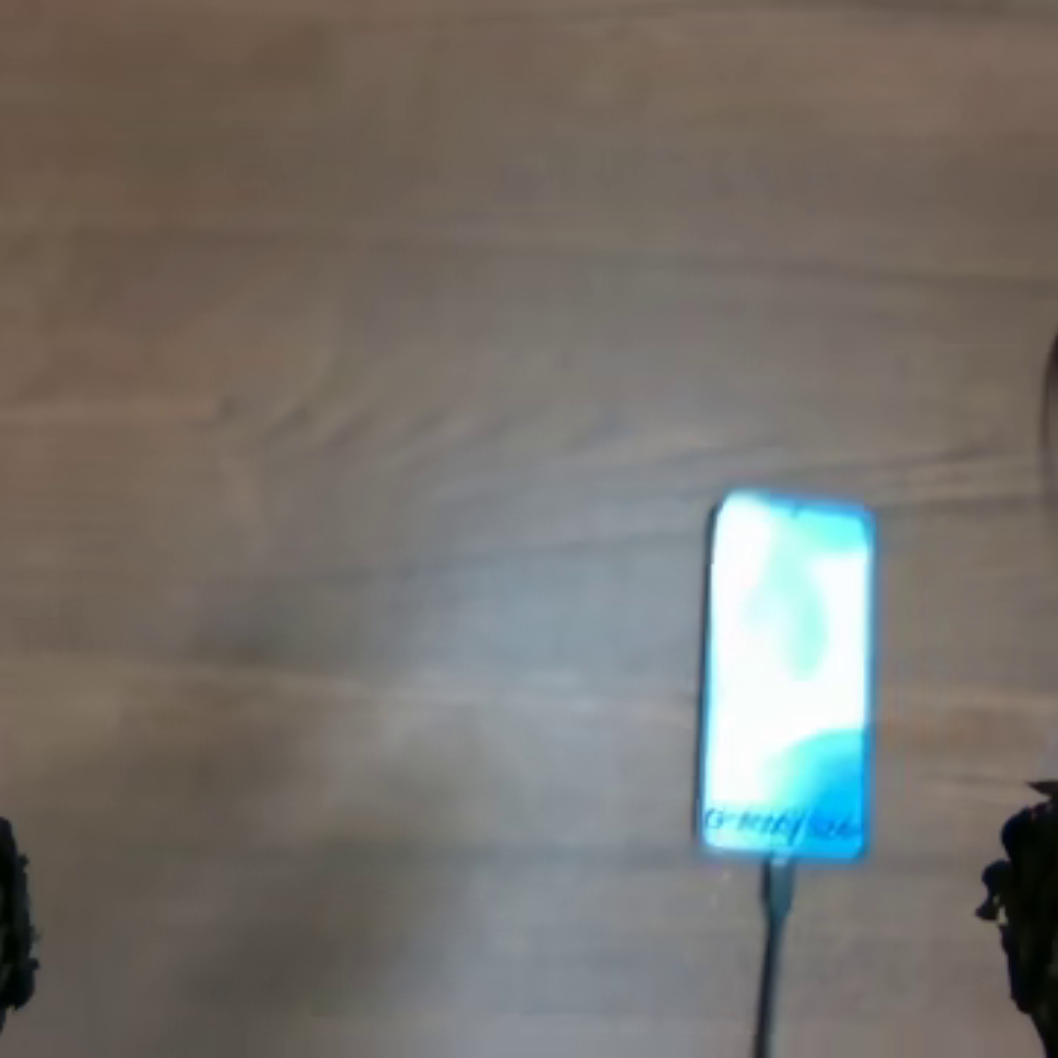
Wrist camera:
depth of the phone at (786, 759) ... 42 cm
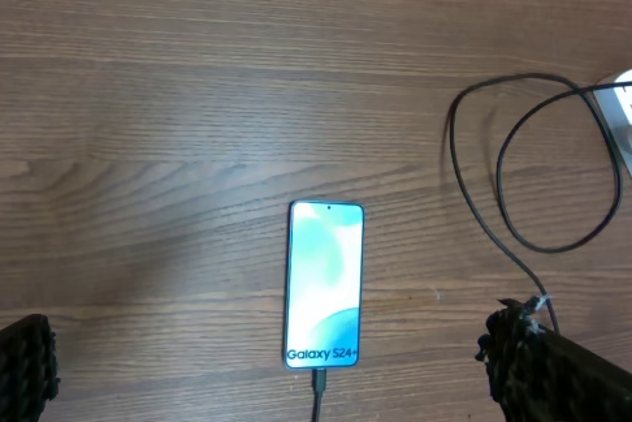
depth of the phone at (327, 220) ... 41 cm
